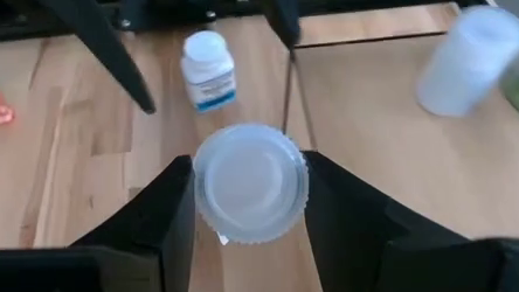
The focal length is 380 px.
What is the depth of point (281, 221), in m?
0.10
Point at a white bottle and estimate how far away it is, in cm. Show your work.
Position in the image: (207, 63)
Edge pixels: (184, 76), (233, 63)
Span in pixels = sqrt((233 - 184)^2 + (76 - 63)^2) = 51 px
Real span ≈ 4.8 cm
Depth = focal length * real span / span in pixels = 380 * 4.8 / 51 = 35.8 cm
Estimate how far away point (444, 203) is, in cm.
19.2
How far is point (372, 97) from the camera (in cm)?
22.9
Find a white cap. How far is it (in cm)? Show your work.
Position in the image: (248, 164)
Edge pixels: (251, 124), (251, 242)
Span in pixels = 242 - 124 = 118 px
Real span ≈ 3.0 cm
Depth = focal length * real span / span in pixels = 380 * 3.0 / 118 = 9.7 cm
